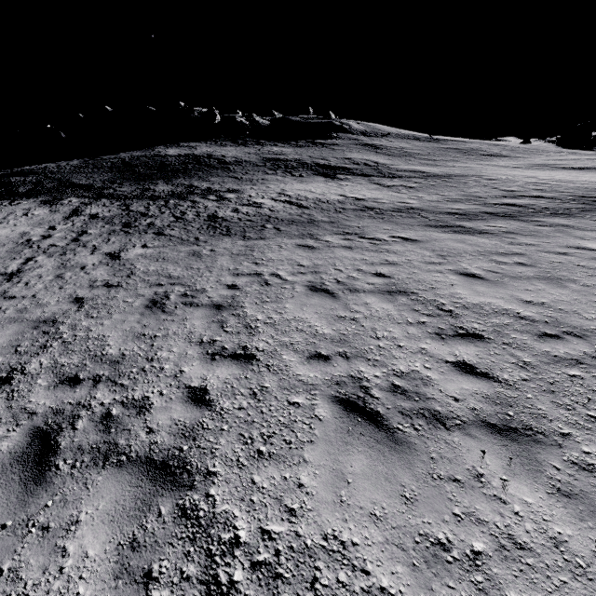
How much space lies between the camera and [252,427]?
12.6 ft

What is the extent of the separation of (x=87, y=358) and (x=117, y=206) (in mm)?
19221

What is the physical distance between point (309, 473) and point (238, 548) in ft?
3.07

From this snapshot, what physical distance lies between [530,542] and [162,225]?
55.3ft

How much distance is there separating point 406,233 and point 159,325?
10.2 metres

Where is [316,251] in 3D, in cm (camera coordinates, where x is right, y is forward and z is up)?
(65, 1064, 165)

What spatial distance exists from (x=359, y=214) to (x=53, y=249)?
1458 centimetres

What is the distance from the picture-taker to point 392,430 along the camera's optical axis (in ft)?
12.1

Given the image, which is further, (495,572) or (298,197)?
(298,197)

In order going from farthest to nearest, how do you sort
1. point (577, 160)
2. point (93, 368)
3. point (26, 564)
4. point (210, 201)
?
1. point (577, 160)
2. point (210, 201)
3. point (93, 368)
4. point (26, 564)

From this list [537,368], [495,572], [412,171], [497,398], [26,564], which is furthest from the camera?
[412,171]

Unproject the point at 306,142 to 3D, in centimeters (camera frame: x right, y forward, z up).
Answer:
(156, 5241, 2743)

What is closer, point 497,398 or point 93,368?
point 497,398

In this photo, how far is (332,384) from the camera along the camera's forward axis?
4.47 metres

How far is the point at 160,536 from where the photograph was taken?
2.78 m

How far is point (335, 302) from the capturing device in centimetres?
696

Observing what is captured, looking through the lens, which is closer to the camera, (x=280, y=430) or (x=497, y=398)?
(x=280, y=430)

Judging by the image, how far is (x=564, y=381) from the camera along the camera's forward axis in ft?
14.0

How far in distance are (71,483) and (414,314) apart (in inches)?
237

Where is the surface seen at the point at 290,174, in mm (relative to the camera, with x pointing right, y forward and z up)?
(-801, 30172, 12493)

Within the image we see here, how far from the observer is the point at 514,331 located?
5.47 metres

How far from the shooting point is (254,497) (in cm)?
305

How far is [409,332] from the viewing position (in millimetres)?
5621
